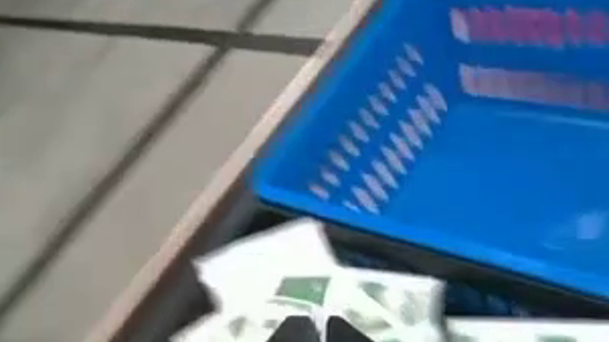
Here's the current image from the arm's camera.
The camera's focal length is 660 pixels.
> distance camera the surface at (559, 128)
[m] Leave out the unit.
0.253
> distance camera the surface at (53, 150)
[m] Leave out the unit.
2.186
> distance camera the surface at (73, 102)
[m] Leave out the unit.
2.358
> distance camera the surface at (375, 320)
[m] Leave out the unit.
0.170
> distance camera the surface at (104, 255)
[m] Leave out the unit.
1.707
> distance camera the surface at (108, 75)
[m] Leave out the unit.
2.388
